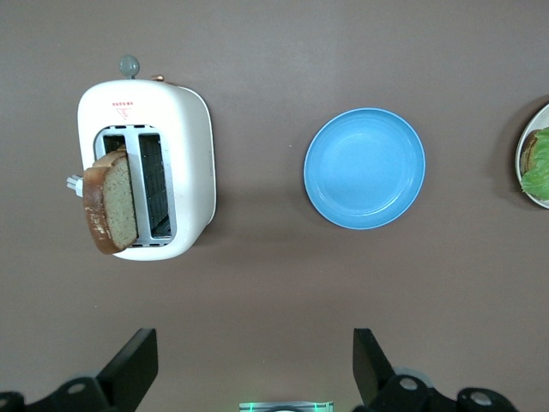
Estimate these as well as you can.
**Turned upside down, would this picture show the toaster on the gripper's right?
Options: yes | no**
yes

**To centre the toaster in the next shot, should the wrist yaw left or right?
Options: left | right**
left

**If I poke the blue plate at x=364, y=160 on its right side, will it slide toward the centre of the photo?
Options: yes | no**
yes

